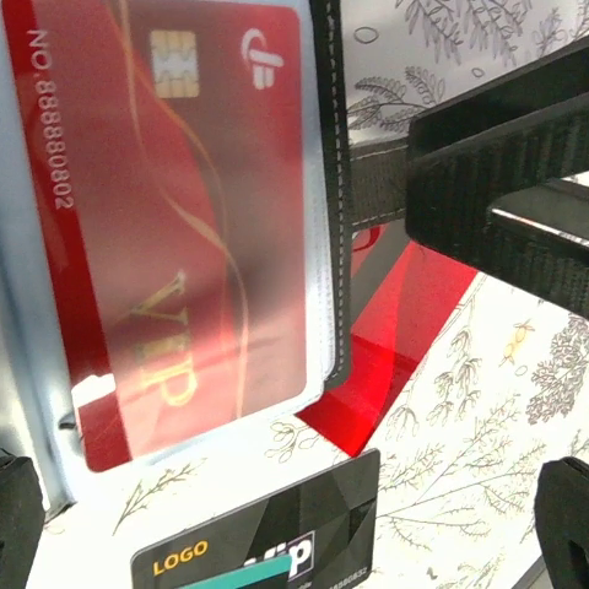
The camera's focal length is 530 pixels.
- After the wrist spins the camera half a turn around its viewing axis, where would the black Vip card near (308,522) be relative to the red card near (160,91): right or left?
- Left.
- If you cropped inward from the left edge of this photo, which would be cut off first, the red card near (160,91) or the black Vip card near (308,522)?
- The red card.
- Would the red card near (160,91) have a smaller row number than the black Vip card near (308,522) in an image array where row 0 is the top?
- Yes.
